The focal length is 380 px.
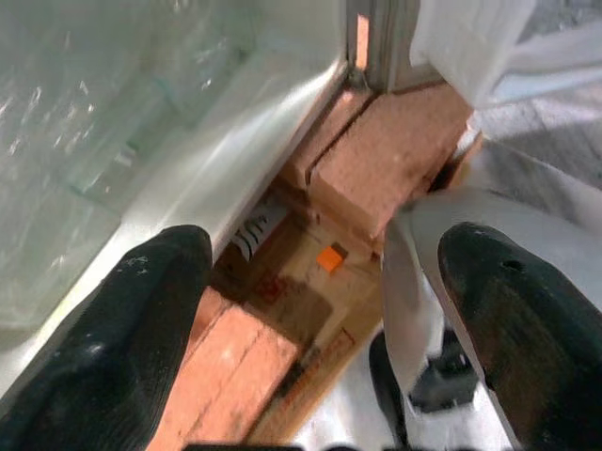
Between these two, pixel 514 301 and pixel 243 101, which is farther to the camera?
pixel 243 101

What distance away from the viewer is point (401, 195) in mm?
396

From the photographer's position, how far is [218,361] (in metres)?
0.403

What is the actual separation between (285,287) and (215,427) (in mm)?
223

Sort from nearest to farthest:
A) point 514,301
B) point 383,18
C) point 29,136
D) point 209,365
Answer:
1. point 514,301
2. point 29,136
3. point 383,18
4. point 209,365

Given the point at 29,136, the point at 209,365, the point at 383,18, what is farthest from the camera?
the point at 209,365

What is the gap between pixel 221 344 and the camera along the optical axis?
407mm

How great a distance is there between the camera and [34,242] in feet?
0.942

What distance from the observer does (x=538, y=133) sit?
0.622 m

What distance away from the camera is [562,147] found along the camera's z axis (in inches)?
24.11

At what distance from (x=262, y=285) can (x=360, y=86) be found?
0.308 m

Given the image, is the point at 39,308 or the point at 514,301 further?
the point at 39,308

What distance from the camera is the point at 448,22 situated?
27.9 cm

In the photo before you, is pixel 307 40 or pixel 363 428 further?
pixel 363 428

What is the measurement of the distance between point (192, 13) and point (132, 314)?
32.8 cm

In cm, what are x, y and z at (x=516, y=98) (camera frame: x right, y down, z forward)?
(16.0, -9.6, 28.3)

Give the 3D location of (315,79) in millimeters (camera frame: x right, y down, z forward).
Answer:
(13, -144, 375)

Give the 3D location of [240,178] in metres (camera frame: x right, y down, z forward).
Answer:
(-0.057, -0.043, 0.353)

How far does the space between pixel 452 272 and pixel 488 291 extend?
0.017 metres

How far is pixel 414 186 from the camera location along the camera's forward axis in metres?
0.398

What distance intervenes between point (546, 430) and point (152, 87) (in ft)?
1.131

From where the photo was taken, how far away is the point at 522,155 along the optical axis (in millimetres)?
613

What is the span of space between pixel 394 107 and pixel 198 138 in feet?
0.692
